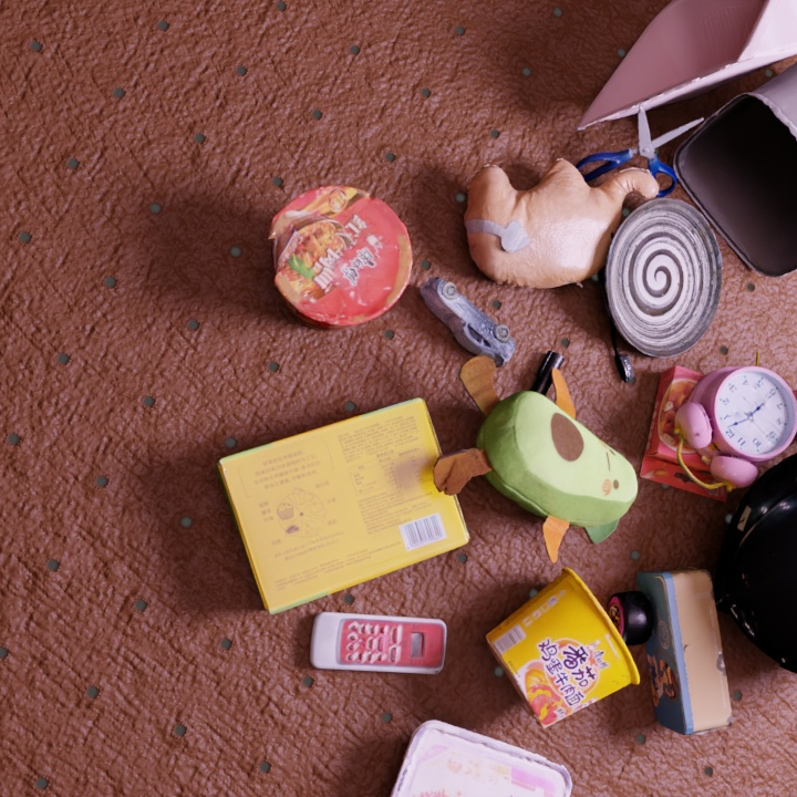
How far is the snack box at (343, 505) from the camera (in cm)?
100.9
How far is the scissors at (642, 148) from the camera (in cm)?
112.6
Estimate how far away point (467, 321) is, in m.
1.062
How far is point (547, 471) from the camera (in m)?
1.003
